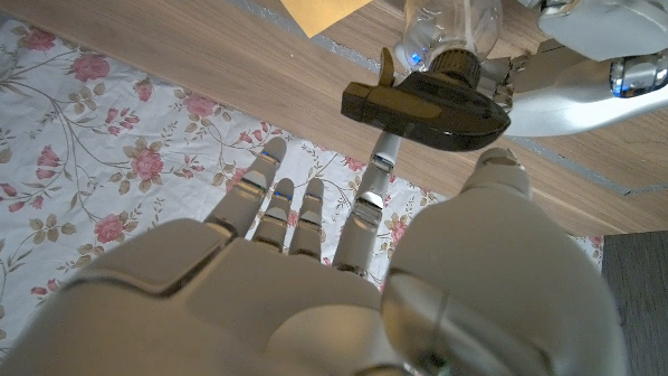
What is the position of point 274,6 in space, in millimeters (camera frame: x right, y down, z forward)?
(-77, -214, 326)

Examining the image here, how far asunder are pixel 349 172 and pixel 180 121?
1.278 ft

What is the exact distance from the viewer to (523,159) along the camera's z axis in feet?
1.556

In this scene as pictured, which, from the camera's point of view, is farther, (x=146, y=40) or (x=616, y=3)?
(x=146, y=40)

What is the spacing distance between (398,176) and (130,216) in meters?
0.591

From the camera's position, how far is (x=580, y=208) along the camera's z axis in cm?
58.4

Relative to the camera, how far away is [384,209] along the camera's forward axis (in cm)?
63.5

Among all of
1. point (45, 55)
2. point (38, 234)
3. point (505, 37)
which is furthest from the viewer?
point (45, 55)

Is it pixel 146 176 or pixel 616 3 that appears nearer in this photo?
pixel 616 3

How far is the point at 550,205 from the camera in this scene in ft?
1.979

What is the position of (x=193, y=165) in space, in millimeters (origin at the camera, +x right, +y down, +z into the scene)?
(-295, -44, 519)

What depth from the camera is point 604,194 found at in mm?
511

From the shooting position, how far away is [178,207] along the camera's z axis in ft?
1.611

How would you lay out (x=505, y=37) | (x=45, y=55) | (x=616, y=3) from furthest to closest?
(x=45, y=55) → (x=505, y=37) → (x=616, y=3)

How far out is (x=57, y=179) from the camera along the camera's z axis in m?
0.442

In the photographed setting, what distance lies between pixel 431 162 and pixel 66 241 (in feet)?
2.356

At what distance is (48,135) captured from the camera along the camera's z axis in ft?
1.478

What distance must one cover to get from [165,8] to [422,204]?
2.082ft

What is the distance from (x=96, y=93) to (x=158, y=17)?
0.237m

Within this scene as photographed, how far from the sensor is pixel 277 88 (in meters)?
0.462

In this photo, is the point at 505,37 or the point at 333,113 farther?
the point at 333,113

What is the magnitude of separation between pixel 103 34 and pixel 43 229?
0.335 metres

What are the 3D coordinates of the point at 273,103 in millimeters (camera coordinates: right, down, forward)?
(-123, -156, 505)
